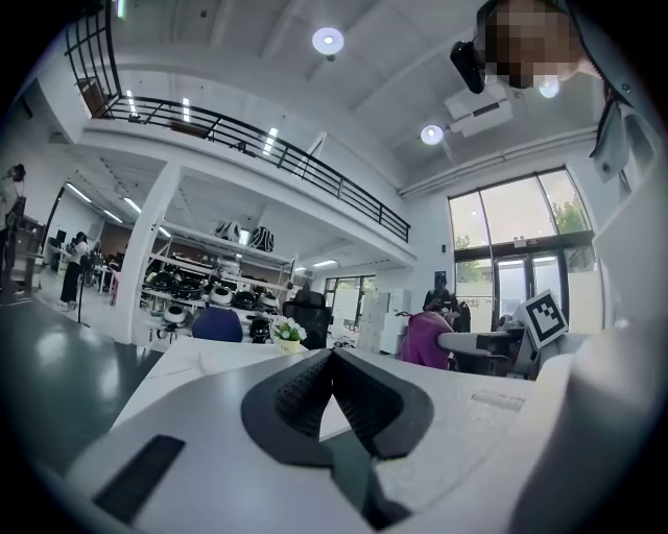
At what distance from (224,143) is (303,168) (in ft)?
4.720

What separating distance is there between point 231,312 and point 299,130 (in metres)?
4.233

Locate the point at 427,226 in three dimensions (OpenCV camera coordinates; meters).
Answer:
(2.737, -1.176, 4.011)

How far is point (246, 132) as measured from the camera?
6.879 ft

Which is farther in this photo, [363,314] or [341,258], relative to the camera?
[341,258]

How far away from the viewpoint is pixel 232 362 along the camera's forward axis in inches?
20.52

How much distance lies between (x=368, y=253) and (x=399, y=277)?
112.0 cm

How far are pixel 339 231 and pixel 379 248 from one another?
1070 mm

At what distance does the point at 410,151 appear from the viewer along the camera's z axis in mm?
3846

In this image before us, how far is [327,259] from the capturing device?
16.677ft

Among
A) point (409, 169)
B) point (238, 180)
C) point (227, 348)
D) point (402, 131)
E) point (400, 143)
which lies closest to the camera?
point (227, 348)

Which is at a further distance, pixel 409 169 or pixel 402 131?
pixel 409 169

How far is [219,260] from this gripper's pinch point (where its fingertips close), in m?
2.310

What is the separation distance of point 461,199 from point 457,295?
2735 mm

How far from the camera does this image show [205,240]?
1.893 metres

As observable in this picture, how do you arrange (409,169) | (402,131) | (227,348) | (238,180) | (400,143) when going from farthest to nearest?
(409,169) → (400,143) → (402,131) → (238,180) → (227,348)

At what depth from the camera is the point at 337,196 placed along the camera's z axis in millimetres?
3053

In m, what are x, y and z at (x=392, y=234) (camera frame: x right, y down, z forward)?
(1.445, -0.796, 3.507)

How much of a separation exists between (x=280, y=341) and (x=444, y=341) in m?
0.757

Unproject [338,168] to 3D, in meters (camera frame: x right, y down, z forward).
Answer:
(0.173, -2.296, 3.271)

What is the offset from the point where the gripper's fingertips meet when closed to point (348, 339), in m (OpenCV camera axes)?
(0.527, 2.214, 4.615)

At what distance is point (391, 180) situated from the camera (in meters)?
4.227

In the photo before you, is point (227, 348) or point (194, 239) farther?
point (194, 239)

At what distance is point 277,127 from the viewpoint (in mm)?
2965

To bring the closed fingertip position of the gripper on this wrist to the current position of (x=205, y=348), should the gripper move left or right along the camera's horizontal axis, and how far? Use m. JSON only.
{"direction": "left", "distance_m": 0.576}

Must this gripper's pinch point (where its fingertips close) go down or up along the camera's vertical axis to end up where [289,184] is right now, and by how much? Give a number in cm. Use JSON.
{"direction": "up", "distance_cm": 133.2}

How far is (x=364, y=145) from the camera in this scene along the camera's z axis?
3.647 meters
